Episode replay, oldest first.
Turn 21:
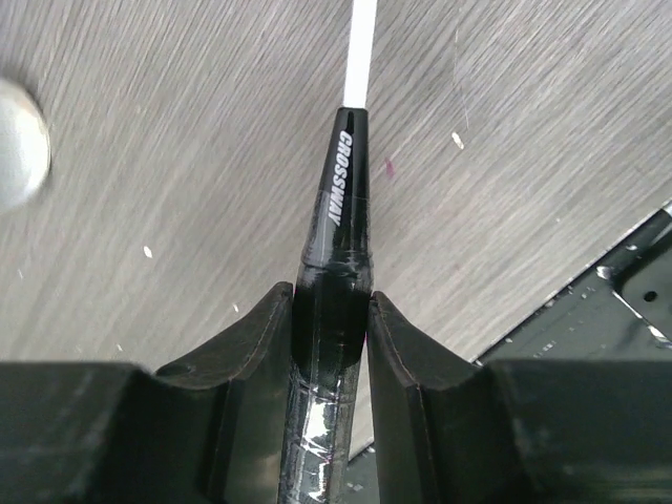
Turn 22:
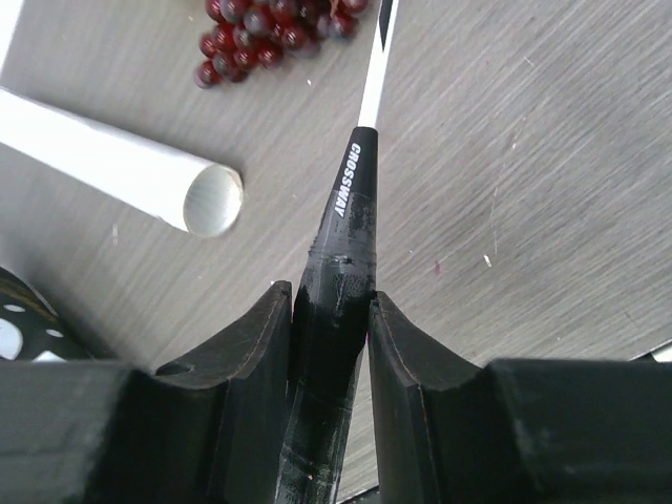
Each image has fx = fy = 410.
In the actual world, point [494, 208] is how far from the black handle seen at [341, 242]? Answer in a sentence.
Point [494, 208] and the black handle seen at [341, 242] are 6.7 in apart.
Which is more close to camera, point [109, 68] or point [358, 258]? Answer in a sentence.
When point [109, 68] and point [358, 258] are compared by distance to the camera, the closer is point [358, 258].
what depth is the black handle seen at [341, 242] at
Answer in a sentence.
The scene depth at the black handle seen at [341, 242] is 5.2 in.
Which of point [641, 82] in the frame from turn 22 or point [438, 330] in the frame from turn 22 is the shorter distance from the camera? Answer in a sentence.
Of point [641, 82] in the frame from turn 22 and point [438, 330] in the frame from turn 22, the lower depth value goes to point [641, 82] in the frame from turn 22.
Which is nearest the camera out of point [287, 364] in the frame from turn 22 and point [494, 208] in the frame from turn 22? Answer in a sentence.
Of point [494, 208] in the frame from turn 22 and point [287, 364] in the frame from turn 22, the one nearer the lens is point [287, 364] in the frame from turn 22.
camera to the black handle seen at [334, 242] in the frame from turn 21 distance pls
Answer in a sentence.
The black handle seen at [334, 242] in the frame from turn 21 has a depth from the camera of 5.0 in.
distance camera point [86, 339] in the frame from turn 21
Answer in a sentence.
Relative to the camera, point [86, 339] in the frame from turn 21 sits at a depth of 11.1 in.
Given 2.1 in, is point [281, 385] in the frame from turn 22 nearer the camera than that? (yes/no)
no
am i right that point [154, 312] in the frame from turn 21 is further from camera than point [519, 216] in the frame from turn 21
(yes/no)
yes
